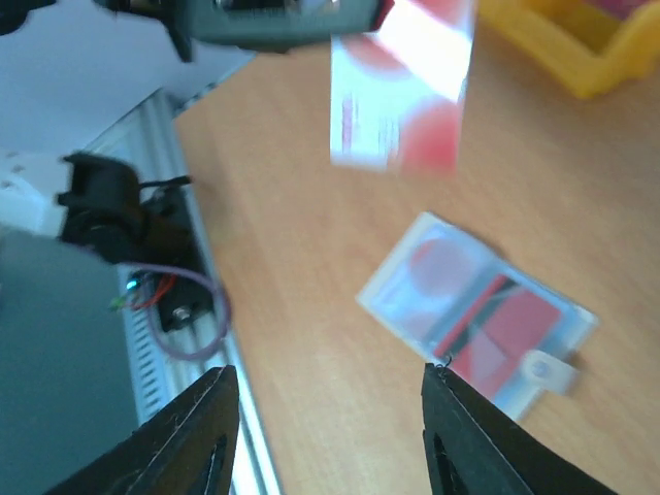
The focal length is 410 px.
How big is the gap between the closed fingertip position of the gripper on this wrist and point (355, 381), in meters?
0.264

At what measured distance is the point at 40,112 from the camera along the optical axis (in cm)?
61.0

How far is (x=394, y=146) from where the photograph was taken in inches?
5.53

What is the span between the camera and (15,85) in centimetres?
56.6

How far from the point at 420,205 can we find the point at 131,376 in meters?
0.362

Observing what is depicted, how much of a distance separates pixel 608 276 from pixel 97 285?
565 millimetres

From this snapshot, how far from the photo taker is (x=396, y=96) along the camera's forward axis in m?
0.134

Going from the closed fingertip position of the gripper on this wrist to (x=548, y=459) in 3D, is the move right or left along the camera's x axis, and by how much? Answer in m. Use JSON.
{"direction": "right", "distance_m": 0.030}

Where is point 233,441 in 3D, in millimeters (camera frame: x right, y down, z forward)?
(-22, 46, 93)

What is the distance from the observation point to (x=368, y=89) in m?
0.137

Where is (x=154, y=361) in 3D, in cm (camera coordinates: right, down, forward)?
(-18.9, 12.8, 44.2)

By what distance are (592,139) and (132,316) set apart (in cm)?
50.9

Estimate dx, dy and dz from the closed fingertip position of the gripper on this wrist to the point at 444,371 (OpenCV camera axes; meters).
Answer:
(0.024, -0.007, -0.010)

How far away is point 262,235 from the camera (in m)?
0.451

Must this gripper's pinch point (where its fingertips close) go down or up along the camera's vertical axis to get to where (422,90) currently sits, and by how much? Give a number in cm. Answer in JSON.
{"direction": "up", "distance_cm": 8.4}

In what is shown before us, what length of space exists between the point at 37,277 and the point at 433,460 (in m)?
0.682

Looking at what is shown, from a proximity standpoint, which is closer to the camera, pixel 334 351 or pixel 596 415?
pixel 596 415

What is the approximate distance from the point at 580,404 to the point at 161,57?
68.0cm

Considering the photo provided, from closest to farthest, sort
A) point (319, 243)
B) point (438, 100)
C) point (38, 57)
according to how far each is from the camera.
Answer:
point (438, 100) < point (319, 243) < point (38, 57)

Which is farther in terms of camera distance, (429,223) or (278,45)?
(429,223)

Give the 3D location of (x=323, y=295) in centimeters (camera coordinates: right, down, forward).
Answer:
(-0.4, 4.9, 39.0)

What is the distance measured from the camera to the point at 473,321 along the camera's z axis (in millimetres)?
317

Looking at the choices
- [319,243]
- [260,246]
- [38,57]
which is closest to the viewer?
[319,243]

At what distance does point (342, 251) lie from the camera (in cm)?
39.9

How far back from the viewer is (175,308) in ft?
1.461

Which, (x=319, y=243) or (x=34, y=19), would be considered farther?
(x=34, y=19)

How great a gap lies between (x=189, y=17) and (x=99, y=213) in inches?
10.37
